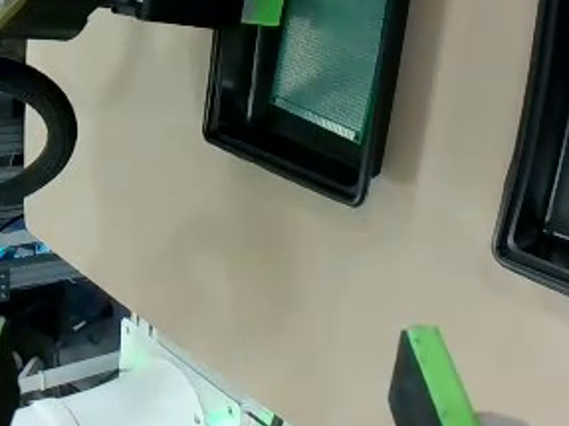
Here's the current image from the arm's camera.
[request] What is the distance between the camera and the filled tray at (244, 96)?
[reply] Roughly 45.9 cm.
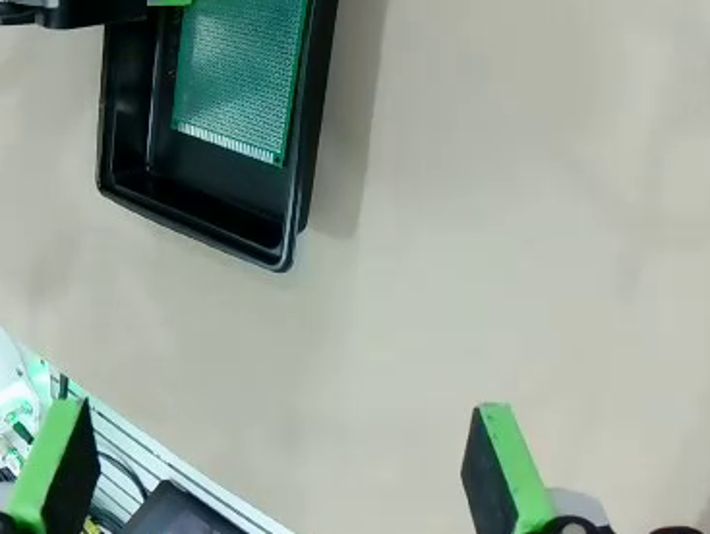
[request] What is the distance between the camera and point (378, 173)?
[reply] Roughly 30.3 cm.
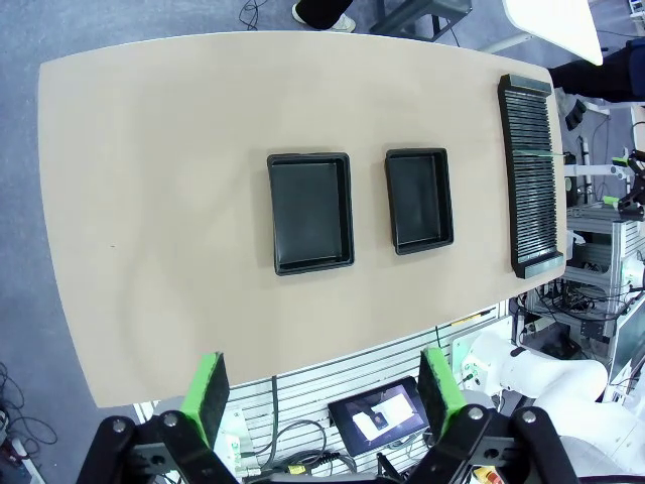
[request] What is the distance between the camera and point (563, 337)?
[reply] Roughly 234.6 cm.
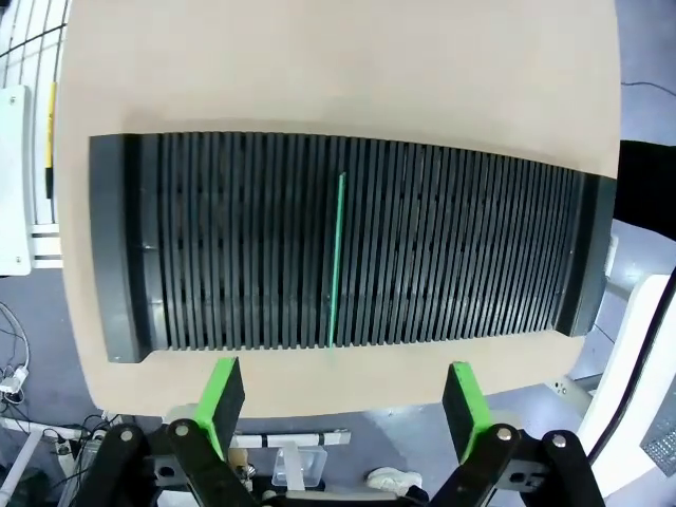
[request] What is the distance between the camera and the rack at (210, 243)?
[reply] Roughly 28.1 cm.
